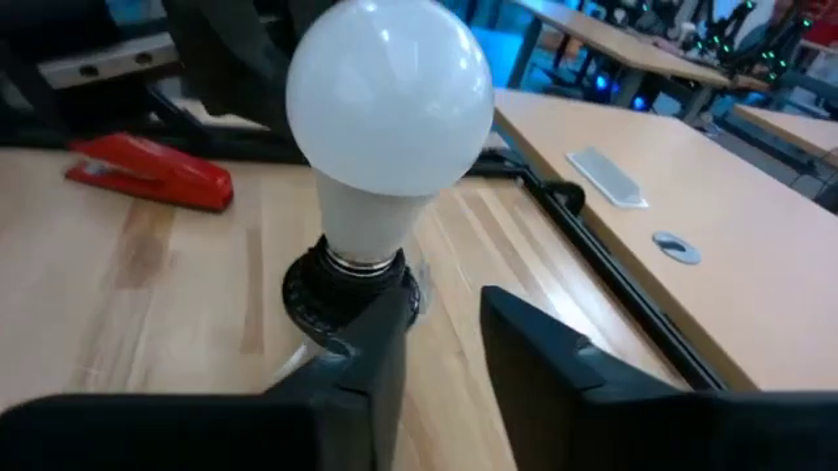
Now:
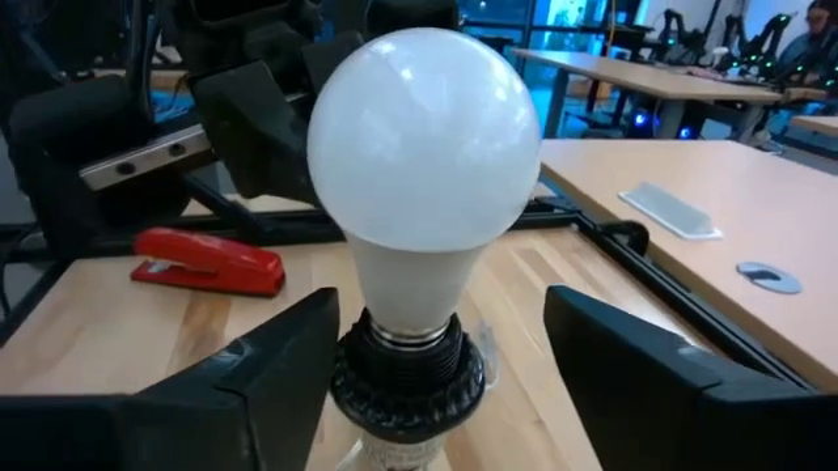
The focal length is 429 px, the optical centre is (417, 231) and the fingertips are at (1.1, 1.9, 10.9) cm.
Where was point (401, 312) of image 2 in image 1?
[355, 243]
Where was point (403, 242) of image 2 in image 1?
[365, 183]
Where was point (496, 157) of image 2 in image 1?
[453, 120]
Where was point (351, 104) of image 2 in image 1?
[332, 53]
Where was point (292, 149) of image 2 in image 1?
[264, 76]
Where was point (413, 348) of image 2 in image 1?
[361, 274]
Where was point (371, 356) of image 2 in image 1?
[323, 277]
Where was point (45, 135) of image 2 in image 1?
[6, 27]
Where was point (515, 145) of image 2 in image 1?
[470, 111]
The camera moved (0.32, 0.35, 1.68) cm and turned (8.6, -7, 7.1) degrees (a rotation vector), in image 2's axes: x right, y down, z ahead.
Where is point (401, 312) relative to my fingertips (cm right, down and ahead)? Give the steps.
Match in image 1: (355, 243)
Lens distortion: small
With the camera's turn undone = (355, 243) rotated by (-8.6, 7, -7.1) degrees = (413, 312)
Disparity in x = 413 - 401 = 12 px
Pixels from centre = 413 - 417 = -4 px
Depth = (focal length × move right - pixels from centre × move ahead) / disparity = (429 × 0.32 - (-4) × 1.68) / 12 = (137.28 - (-6.72)) / 12 = 144 / 12 = 12.0 cm
Right of the camera = (x - centre x) × depth / focal length = (401 - 417) × 12.0 / 429 = -0.4 cm
Down from the camera = (y - centre y) × depth / focal length = (312 - 231) × 12.0 / 429 = 2.3 cm
From the fingertips = (right, down, depth) - fingertips = (-0.4, 2.3, 12.0) - (1.1, 1.9, 10.9) = (-1.5, 0.4, 1.1) cm
Between the fingers? maybe
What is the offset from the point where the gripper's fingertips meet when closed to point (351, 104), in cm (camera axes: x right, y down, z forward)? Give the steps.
Match in image 1: (332, 53)
Lens distortion: small
With the camera's turn undone = (332, 53) rotated by (-8.6, 7, -7.1) degrees = (372, 135)
Disparity in y = 135 - 104 = 31 px
Pixels from centre = 135 - 231 = -96 px
Depth = (focal length × move down - pixels from centre × move ahead) / disparity = (429 × 0.35 - (-96) × 1.68) / 31 = (150.15 - (-161.28)) / 31 = 311.43 / 31 = 10.0 cm
Right of the camera = (x - centre x) × depth / focal length = (351 - 417) × 10.0 / 429 = -1.5 cm
Down from the camera = (y - centre y) × depth / focal length = (104 - 231) × 10.0 / 429 = -3.0 cm
From the fingertips = (right, down, depth) - fingertips = (-1.5, -3.0, 10.0) - (1.1, 1.9, 10.9) = (-2.6, -4.9, -0.9) cm
Between the fingers? no
